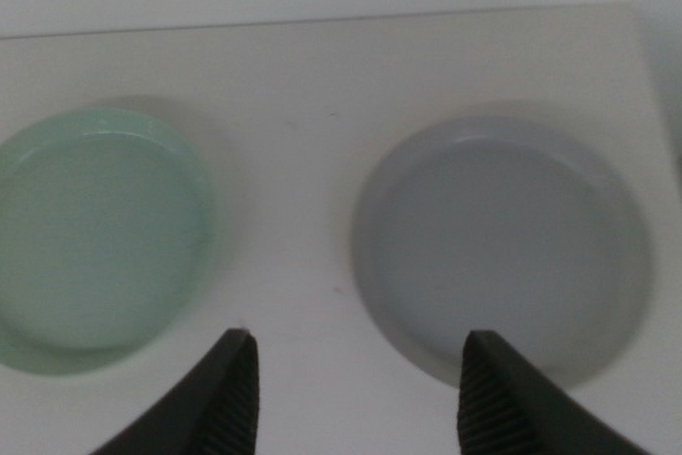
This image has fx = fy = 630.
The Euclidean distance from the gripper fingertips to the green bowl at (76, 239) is 361 millimetres.
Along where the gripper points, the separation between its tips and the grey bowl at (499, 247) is 280 millimetres.
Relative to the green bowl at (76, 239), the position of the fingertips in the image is lower.
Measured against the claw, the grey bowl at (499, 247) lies right.
